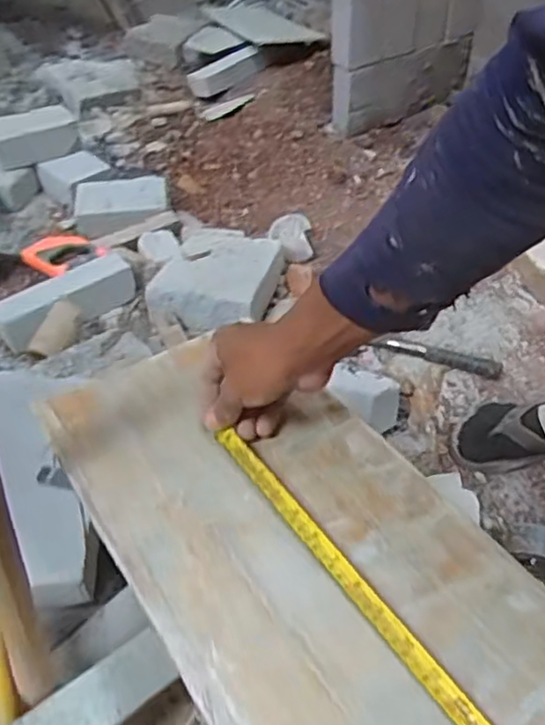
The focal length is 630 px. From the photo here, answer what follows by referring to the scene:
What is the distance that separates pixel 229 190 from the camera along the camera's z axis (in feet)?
5.111

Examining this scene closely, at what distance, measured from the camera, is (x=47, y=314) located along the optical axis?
1.137 m

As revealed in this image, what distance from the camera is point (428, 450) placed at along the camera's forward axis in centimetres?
94.3

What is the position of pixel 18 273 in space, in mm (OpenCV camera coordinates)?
(-509, -178, 1297)

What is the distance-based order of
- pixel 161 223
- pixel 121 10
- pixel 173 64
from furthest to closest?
pixel 121 10, pixel 173 64, pixel 161 223

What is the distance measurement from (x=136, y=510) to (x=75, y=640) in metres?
0.364

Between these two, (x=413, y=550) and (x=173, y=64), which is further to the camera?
(x=173, y=64)

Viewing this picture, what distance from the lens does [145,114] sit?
1.782m

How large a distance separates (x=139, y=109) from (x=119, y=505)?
1.565 m

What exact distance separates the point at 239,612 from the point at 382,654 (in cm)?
10.2

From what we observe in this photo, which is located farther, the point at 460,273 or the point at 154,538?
the point at 154,538

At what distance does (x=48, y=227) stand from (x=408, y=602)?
1240 millimetres

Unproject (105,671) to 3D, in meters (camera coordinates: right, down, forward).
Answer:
(-0.165, 0.307, 0.625)

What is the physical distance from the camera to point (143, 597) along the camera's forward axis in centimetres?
46.0

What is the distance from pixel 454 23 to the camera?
1792 millimetres

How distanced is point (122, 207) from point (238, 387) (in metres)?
0.992

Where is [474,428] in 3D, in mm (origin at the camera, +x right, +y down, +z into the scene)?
(314, 104, 964)

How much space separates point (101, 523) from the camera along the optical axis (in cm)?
51.0

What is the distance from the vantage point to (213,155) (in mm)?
1681

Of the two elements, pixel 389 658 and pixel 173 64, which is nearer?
pixel 389 658

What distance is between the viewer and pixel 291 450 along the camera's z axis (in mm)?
557

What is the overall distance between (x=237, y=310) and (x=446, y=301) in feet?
2.242

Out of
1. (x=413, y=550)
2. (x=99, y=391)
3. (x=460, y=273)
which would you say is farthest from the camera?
(x=99, y=391)
